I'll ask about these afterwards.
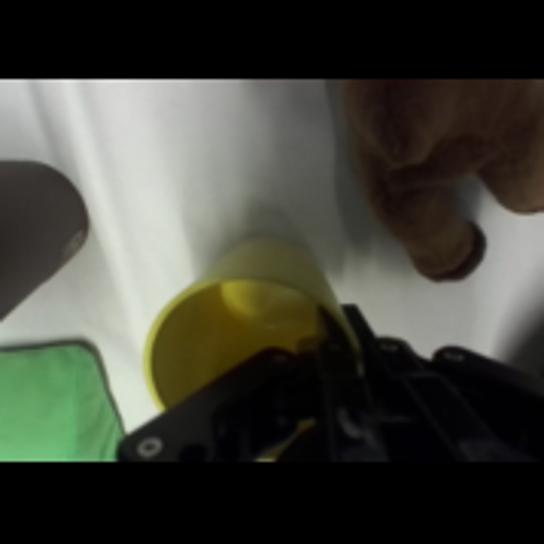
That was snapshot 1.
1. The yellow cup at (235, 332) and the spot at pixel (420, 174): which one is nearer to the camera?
spot at pixel (420, 174)
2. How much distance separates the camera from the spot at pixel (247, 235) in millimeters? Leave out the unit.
196
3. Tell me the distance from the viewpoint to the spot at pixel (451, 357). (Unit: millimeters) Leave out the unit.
112
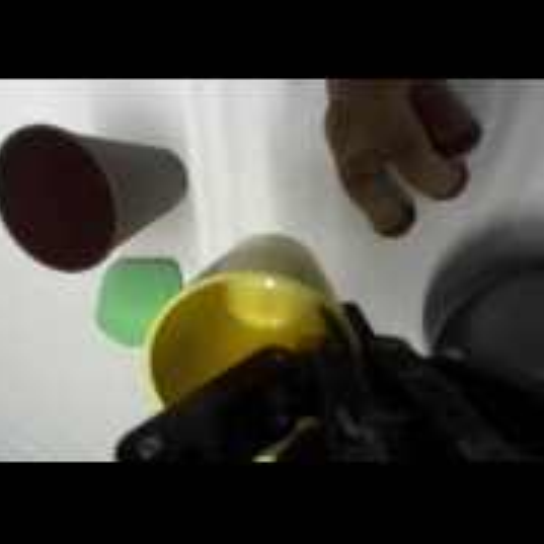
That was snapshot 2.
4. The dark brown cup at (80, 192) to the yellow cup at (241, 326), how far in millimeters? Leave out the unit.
191
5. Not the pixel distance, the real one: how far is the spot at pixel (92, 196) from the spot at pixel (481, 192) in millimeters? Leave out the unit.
315
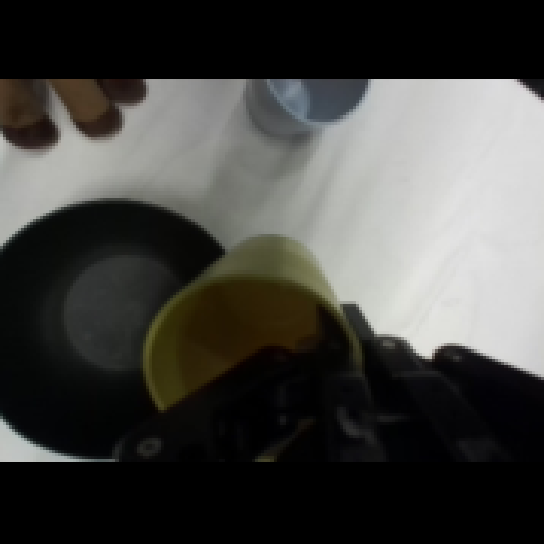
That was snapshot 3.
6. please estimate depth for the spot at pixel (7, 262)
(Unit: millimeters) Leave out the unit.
228
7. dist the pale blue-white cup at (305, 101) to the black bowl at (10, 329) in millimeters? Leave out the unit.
288
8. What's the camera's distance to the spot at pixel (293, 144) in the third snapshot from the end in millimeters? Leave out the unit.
177
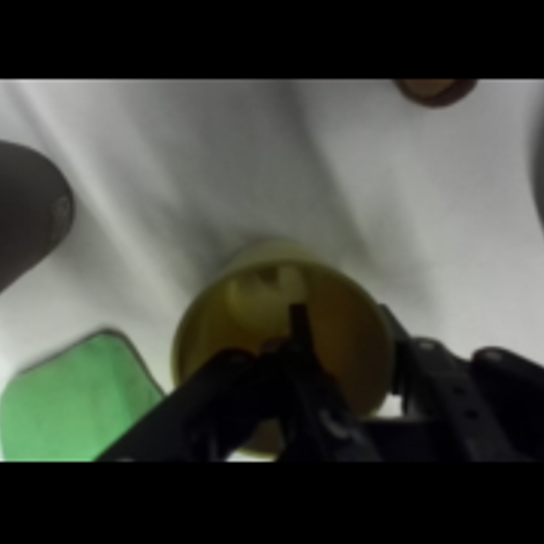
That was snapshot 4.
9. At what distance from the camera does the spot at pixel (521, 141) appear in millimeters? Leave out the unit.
185
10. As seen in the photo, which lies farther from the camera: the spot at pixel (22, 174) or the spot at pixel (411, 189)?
spot at pixel (411, 189)
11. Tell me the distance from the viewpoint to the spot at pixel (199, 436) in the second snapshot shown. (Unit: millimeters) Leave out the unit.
84
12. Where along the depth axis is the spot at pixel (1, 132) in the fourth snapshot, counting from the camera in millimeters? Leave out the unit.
179
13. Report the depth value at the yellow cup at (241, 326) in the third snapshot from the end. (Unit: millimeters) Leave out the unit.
199
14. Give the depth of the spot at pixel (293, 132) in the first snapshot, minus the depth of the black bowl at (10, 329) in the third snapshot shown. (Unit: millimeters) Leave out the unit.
-75
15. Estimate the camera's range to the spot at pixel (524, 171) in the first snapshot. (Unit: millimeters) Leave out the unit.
121
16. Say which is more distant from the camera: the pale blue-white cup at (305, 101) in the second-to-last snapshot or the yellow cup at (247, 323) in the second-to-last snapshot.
pale blue-white cup
